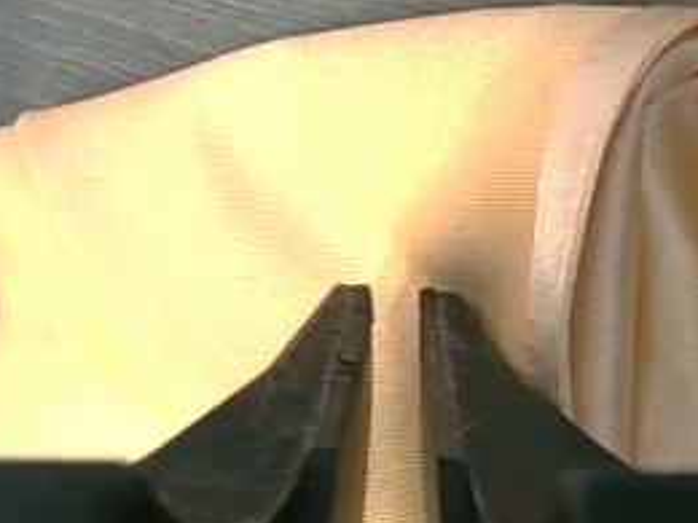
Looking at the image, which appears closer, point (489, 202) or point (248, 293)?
point (489, 202)

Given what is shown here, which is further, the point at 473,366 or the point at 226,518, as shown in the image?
the point at 473,366

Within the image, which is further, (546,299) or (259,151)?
(259,151)

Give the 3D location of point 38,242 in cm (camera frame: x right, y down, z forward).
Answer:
(-6.6, -0.4, 23.0)

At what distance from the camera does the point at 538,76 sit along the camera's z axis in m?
0.129

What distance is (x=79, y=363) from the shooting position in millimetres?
225

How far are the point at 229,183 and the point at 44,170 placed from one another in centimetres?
6.0

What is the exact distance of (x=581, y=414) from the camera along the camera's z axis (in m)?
0.120

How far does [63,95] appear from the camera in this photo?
9.80 inches

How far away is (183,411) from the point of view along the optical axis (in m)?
0.193

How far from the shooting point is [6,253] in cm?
24.1

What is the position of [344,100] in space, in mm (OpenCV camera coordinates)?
(0, -24, 156)

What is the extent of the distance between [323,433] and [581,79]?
0.053 meters

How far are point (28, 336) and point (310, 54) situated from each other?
4.39 inches

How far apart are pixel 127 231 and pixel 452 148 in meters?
0.083

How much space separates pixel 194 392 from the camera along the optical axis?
0.190 m

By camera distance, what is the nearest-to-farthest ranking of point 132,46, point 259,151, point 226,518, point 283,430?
point 226,518 → point 283,430 → point 259,151 → point 132,46

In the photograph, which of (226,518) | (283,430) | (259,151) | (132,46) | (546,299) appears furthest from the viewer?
(132,46)

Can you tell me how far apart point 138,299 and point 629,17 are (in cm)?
11.2

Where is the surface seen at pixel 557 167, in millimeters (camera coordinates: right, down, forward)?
(24, -11, 119)

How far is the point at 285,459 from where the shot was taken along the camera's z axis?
3.42 inches

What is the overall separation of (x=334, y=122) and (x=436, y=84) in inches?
0.87

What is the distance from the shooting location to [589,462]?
0.086m
